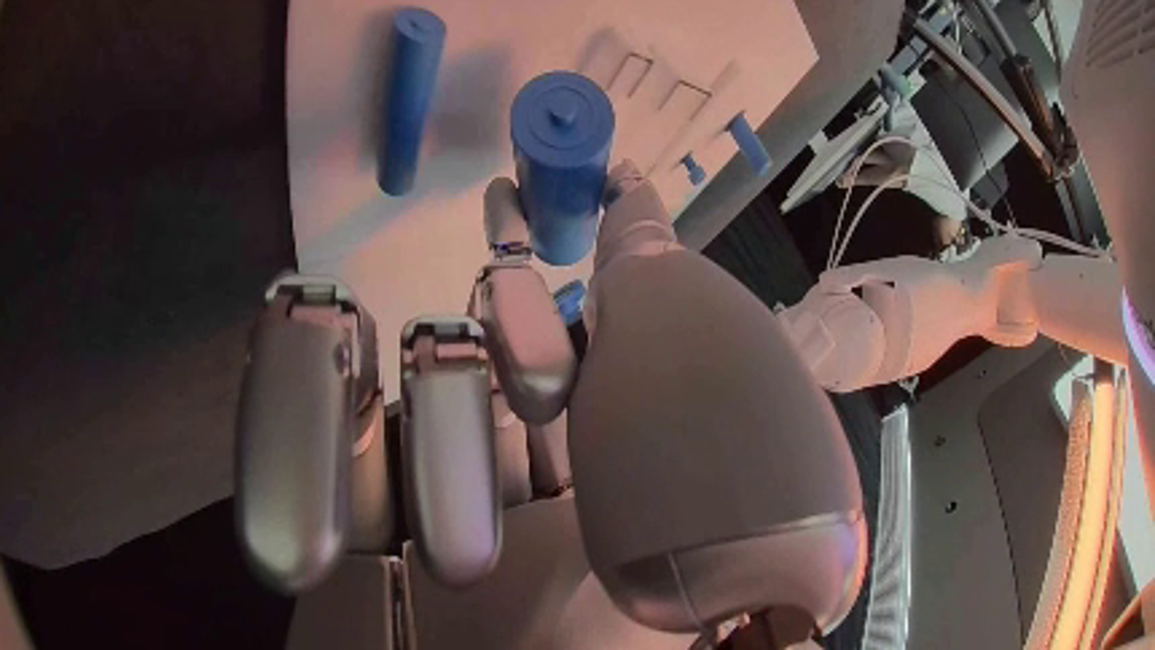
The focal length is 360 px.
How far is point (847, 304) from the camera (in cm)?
32.0
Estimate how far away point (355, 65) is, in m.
0.08
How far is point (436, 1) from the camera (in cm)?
8.2
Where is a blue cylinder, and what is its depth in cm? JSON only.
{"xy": [420, 36], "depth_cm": 7.7}
